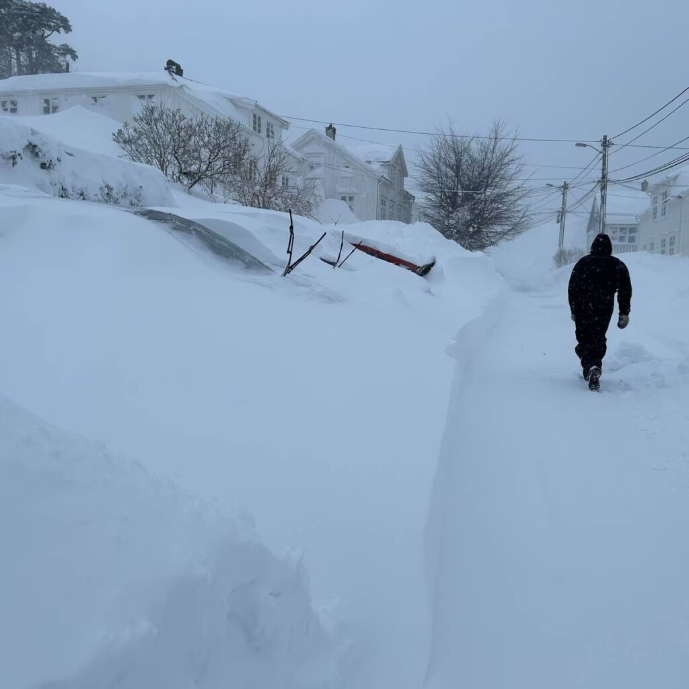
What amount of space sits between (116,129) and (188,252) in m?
18.4

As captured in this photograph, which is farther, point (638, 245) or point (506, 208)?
point (638, 245)

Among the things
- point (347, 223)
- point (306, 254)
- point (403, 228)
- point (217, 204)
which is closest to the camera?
point (306, 254)

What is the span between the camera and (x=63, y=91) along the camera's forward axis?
27.7 m

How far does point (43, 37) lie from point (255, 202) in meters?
36.5

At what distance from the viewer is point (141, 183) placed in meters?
9.13

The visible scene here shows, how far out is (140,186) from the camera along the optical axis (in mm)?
9086

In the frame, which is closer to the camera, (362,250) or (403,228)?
(362,250)

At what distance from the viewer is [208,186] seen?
1741 cm

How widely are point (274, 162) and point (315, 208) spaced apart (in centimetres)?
503

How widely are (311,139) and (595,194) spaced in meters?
24.3

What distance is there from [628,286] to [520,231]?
1186 inches

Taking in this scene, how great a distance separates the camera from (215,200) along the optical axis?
54.1 ft

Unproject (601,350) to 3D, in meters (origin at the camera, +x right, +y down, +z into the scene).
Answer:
(2.68, 0.07, 5.73)

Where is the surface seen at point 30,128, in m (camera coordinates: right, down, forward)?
(-4.28, -2.95, 7.46)

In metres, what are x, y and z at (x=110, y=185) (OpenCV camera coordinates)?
(-3.64, -2.47, 8.51)

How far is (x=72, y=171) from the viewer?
7934 millimetres

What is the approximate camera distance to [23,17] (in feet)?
130

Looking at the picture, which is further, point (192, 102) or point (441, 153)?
point (441, 153)

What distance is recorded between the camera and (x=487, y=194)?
110 ft

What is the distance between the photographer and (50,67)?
42438 millimetres

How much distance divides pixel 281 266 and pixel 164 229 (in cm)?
219

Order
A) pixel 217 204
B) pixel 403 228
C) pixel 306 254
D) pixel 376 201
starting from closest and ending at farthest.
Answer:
pixel 306 254, pixel 217 204, pixel 403 228, pixel 376 201
